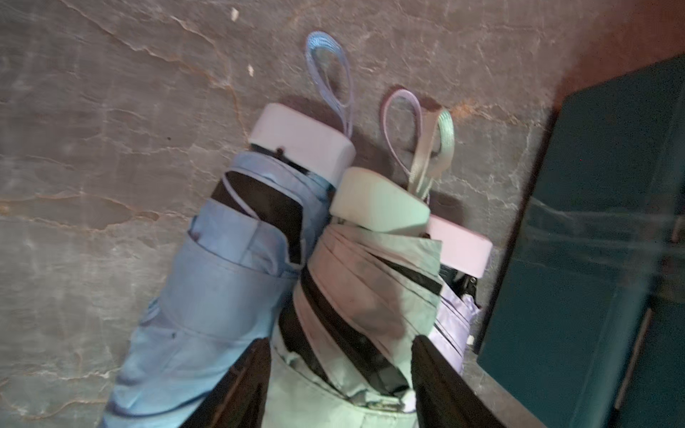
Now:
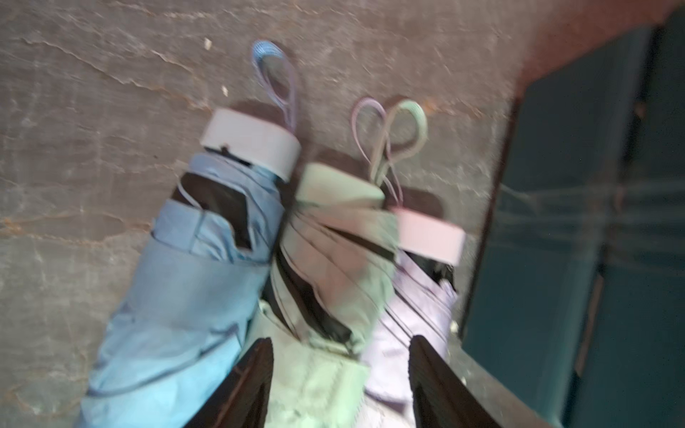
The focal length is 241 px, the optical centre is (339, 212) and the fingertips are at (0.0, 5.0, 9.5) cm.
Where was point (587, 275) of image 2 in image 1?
[634, 305]
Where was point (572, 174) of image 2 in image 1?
[620, 198]
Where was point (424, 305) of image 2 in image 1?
[443, 319]
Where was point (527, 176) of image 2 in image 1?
[565, 194]
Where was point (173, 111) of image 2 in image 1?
[191, 88]
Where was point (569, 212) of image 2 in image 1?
[613, 237]
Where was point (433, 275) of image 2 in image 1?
[453, 285]
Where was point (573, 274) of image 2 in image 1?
[617, 302]
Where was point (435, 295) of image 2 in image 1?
[455, 308]
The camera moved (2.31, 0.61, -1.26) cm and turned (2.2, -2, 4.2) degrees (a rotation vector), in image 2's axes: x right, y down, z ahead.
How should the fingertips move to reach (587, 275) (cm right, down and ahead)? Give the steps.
Match in image 1: (634, 305)
Lens distortion: small
With the camera's turn undone = (634, 305) rotated by (-2.2, 2, -4.2) degrees = (667, 297)
Disparity in x = 667 - 587 = 80 px
Pixels from centre = 667 - 339 = 328 px
Depth = (focal length × move right - pixels from centre × move ahead) / disparity = (241 × 2.31 - 328 × (-1.26)) / 80 = (556.71 - (-413.28)) / 80 = 969.99 / 80 = 12.1 cm
Right of the camera ≈ 12.5 cm
Down from the camera ≈ 3.0 cm
From the fingertips = (right, down, depth) - fingertips = (12.5, 3.0, 12.1) - (0.0, 5.0, 9.5) = (12.5, -2.0, 2.6) cm
If I closed now, would that point be between the fingertips? no
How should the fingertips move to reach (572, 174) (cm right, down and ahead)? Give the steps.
Match in image 1: (620, 198)
Lens distortion: small
With the camera's turn undone = (620, 198) rotated by (-2.2, 2, -4.2) degrees = (638, 185)
Disparity in x = 638 - 572 = 66 px
Pixels from centre = 638 - 339 = 299 px
Depth = (focal length × move right - pixels from centre × move ahead) / disparity = (241 × 2.31 - 299 × (-1.26)) / 66 = (556.71 - (-376.74)) / 66 = 933.45 / 66 = 14.1 cm
Right of the camera ≈ 13.7 cm
Down from the camera ≈ -2.1 cm
From the fingertips = (right, down, depth) - fingertips = (13.7, -2.1, 14.1) - (0.0, 5.0, 9.5) = (13.7, -7.1, 4.6) cm
If I closed now, would that point be between the fingertips? no
